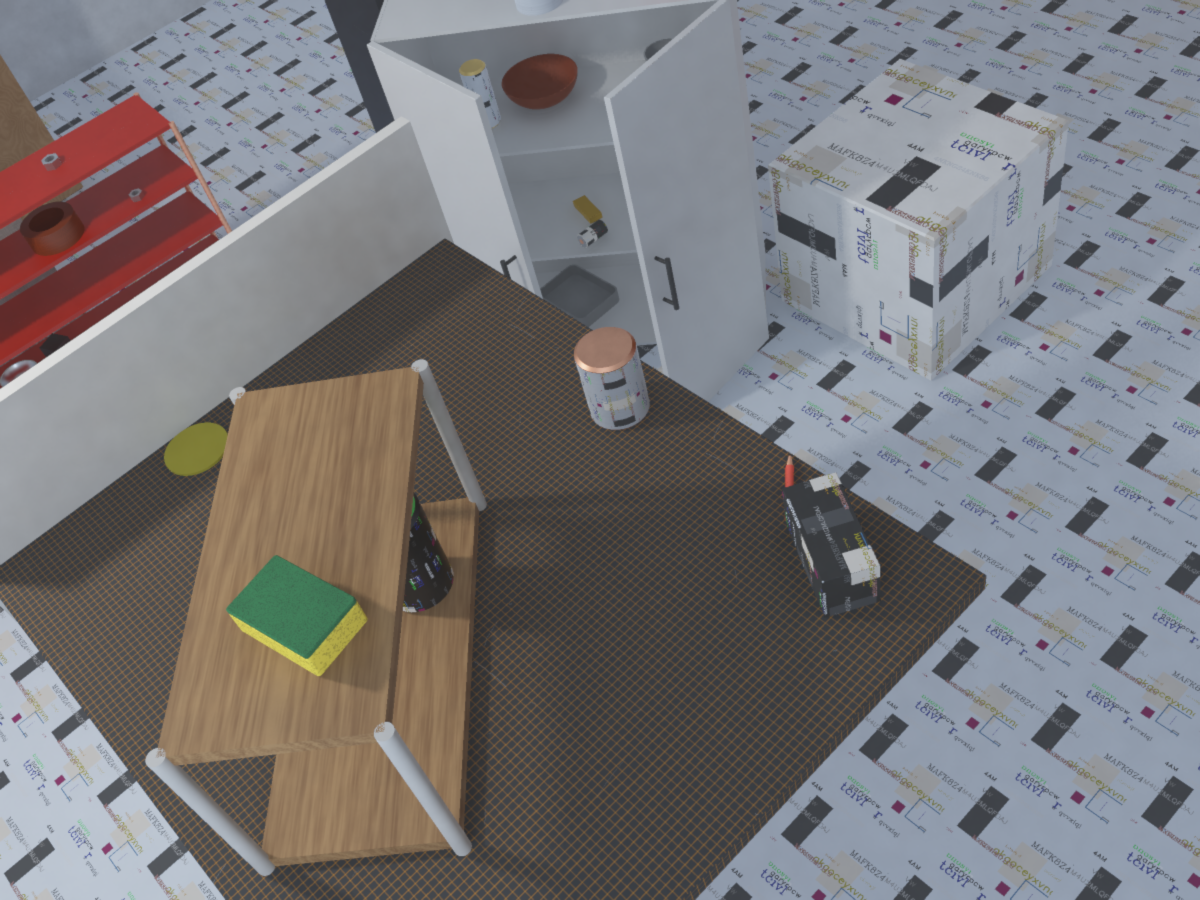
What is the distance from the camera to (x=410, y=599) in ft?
4.42

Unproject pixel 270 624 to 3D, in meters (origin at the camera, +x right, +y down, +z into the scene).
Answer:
(-0.283, 0.150, 1.070)

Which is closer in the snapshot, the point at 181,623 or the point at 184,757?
the point at 184,757

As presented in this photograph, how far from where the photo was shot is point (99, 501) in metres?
1.60

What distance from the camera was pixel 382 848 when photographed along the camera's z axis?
3.948 feet

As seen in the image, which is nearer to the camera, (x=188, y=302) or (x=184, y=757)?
(x=184, y=757)

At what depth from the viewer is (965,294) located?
99.27 inches

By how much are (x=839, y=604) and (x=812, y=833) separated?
90.7cm

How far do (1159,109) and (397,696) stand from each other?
256.6cm

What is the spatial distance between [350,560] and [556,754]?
0.29m

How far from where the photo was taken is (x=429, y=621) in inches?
53.60

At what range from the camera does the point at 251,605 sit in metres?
1.09

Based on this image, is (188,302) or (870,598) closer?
(870,598)

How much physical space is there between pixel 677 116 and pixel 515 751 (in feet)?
4.25

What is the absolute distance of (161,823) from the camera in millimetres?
2284

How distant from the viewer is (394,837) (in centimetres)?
120.7

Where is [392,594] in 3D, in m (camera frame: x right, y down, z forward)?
(-0.185, 0.129, 1.111)
